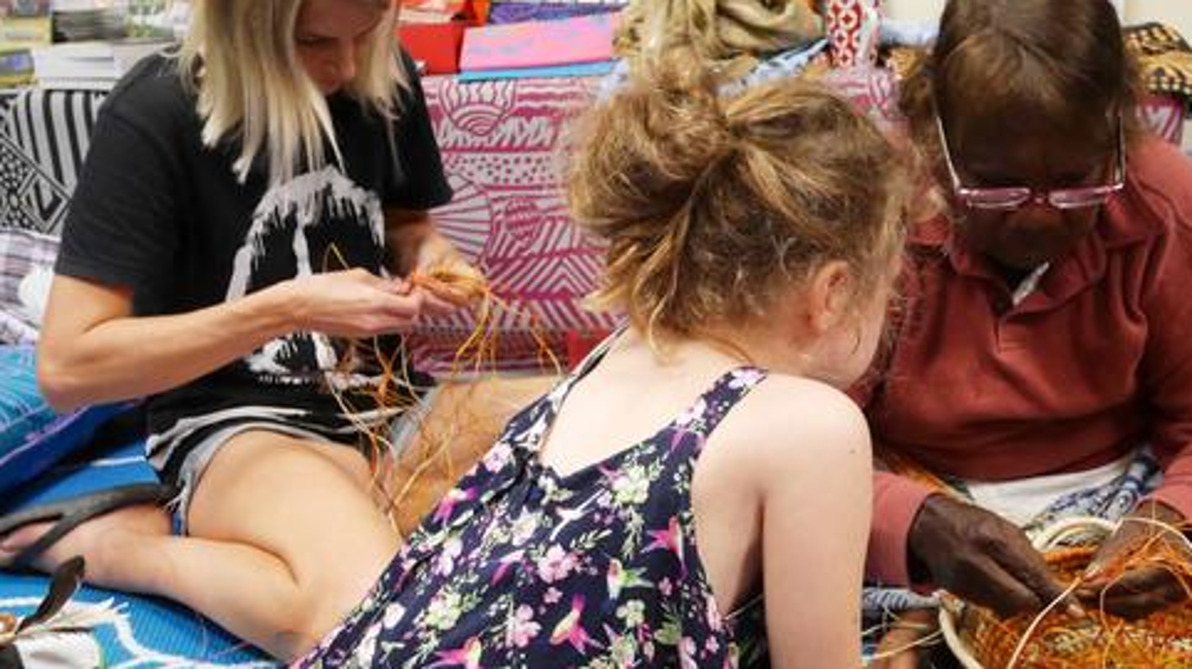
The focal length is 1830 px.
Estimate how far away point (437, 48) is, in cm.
225.2
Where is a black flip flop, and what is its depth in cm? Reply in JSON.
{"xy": [63, 521], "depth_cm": 177.5}
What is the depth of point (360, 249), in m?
1.77
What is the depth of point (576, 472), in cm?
116.8
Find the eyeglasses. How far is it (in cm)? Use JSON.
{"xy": [1027, 192], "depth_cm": 143.7}
